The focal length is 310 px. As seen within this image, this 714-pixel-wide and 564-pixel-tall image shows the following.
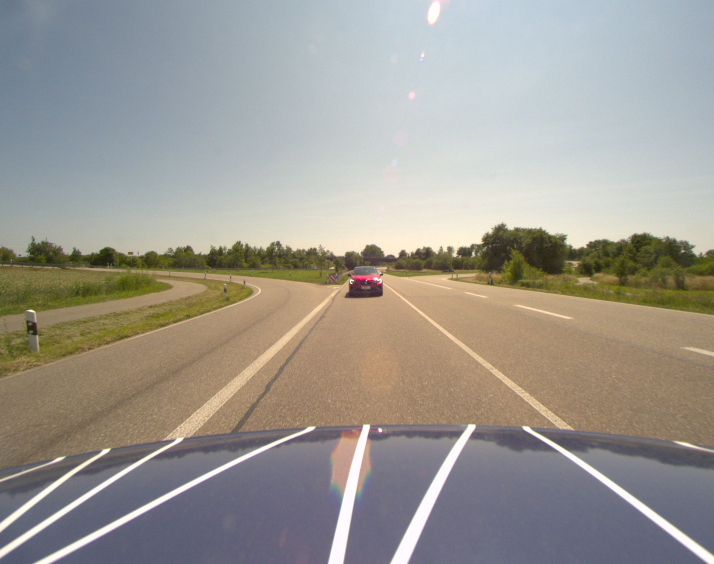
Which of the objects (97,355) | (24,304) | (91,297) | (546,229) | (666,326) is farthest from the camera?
(546,229)

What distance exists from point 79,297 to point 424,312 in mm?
17696

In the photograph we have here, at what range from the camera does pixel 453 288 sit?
814 inches

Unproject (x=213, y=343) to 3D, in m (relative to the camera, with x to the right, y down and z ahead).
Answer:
(-3.40, 1.44, 7.58)

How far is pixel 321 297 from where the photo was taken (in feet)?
57.0

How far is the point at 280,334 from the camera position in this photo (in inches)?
321

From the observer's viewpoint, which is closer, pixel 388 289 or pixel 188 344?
pixel 188 344

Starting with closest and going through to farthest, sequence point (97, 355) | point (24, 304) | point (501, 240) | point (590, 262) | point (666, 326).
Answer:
point (97, 355) → point (666, 326) → point (24, 304) → point (501, 240) → point (590, 262)

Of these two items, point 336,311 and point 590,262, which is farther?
point 590,262

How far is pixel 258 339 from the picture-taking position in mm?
7749

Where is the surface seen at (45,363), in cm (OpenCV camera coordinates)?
(-596, 155, 624)

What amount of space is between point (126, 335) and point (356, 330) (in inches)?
259

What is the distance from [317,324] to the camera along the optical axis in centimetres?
942

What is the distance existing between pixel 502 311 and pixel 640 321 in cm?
352

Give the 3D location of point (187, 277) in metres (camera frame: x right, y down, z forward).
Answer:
(-24.39, -0.68, 45.79)

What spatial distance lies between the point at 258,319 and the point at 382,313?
425 centimetres

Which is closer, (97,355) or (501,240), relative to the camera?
(97,355)

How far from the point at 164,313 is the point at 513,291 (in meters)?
17.9

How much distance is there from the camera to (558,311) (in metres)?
10.0

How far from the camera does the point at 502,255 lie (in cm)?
5164

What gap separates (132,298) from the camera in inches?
733

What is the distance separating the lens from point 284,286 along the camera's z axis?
29059 millimetres

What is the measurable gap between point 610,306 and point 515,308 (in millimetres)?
3379
